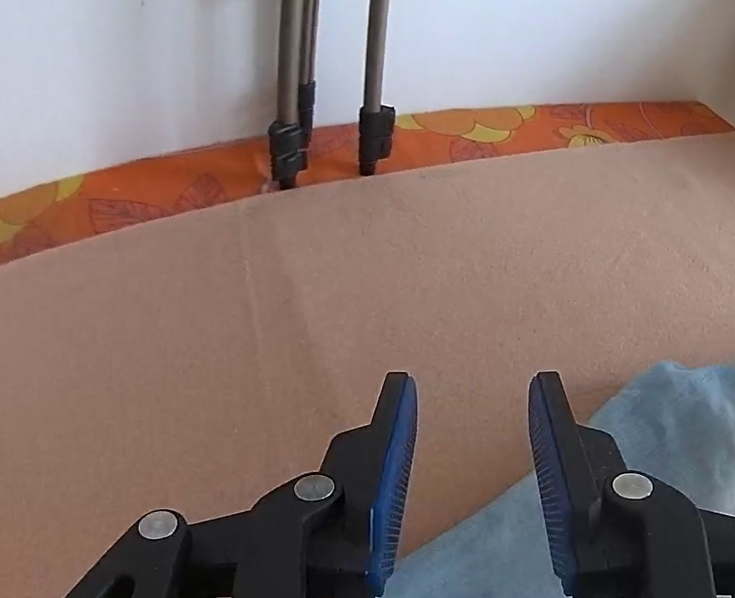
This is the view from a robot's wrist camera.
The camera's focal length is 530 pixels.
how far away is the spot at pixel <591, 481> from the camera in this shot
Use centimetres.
about 7.6 centimetres

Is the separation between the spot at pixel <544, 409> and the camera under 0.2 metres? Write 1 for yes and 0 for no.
1

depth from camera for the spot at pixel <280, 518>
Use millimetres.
about 75 millimetres

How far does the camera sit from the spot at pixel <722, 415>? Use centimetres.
about 20.3 centimetres

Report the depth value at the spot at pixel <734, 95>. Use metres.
about 0.518 metres

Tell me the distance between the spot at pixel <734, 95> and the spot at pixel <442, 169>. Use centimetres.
about 48.2 centimetres

